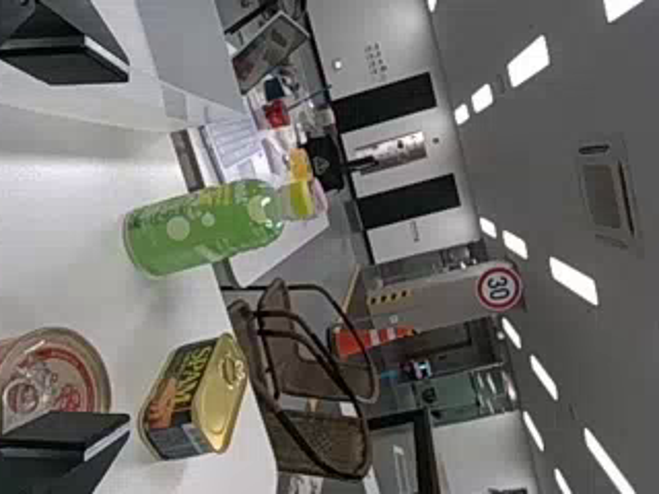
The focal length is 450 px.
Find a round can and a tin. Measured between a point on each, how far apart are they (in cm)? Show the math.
Round can: pixel (56, 373), depth ≈ 23.6 cm
Tin: pixel (194, 400), depth ≈ 32.6 cm
Difference in the image plane ≈ 6.3 cm
Depth difference = 32.6 - 23.6 = 9.0 cm
Total distance = sqrt(difference in the image plane^2 + depth difference^2) = sqrt(6.3^2 + 9.0^2) = 11.0 cm
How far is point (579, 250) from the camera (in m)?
4.204
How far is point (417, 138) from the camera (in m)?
7.930
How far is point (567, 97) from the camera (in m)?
3.780
